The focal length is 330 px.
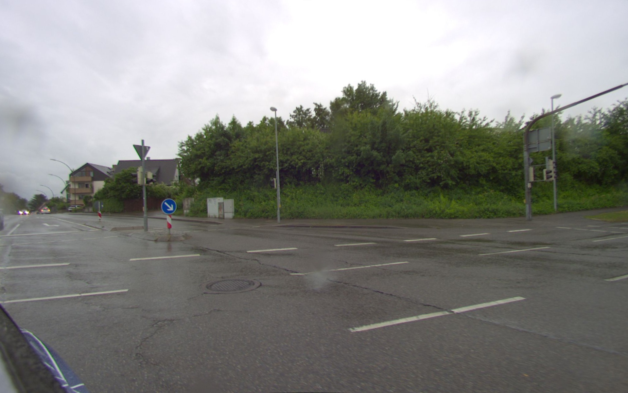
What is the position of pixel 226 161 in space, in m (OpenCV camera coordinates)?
(-7.42, -2.93, 29.45)

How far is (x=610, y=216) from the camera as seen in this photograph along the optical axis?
65.8 feet

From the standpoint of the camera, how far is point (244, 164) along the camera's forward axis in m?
28.1

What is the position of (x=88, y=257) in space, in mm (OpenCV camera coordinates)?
(-5858, 1610, 8677)

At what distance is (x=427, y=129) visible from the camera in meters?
26.1

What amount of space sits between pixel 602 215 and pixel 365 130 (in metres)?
17.6

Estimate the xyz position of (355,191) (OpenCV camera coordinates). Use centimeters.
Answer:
(361, -27, 2551)

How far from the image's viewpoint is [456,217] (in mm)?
20884

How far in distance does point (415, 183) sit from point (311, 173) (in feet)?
26.1

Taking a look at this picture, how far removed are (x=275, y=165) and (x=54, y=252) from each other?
18.1m

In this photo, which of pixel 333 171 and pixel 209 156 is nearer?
pixel 333 171

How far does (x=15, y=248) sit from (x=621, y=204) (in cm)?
3771

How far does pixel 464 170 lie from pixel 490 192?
8.24 ft

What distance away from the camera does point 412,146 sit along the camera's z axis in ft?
83.6

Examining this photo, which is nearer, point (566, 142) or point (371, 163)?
point (371, 163)

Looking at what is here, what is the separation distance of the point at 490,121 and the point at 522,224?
12.5 meters

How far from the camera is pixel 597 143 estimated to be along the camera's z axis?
29.7m

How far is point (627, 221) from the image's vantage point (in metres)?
18.4

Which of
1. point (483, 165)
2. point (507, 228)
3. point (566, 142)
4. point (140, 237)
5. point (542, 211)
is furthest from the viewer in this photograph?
point (566, 142)

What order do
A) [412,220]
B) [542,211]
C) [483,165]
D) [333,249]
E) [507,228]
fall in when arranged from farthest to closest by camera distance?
1. [483,165]
2. [542,211]
3. [412,220]
4. [507,228]
5. [333,249]

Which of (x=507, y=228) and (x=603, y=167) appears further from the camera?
(x=603, y=167)

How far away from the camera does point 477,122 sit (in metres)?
31.0

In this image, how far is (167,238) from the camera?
40.7 ft
